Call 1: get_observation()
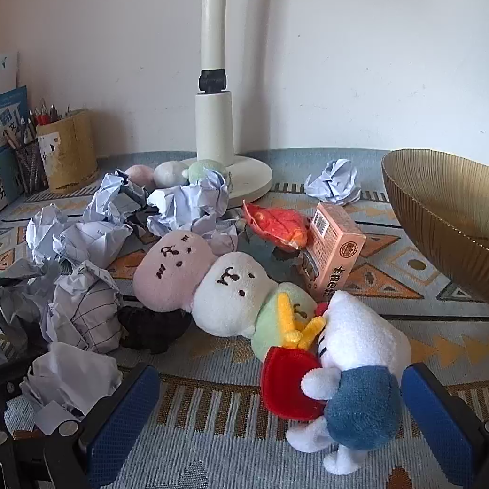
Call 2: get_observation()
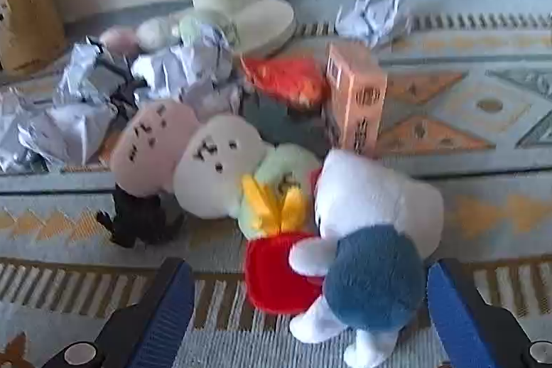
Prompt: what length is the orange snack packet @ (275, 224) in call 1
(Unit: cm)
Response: 4.4 cm.

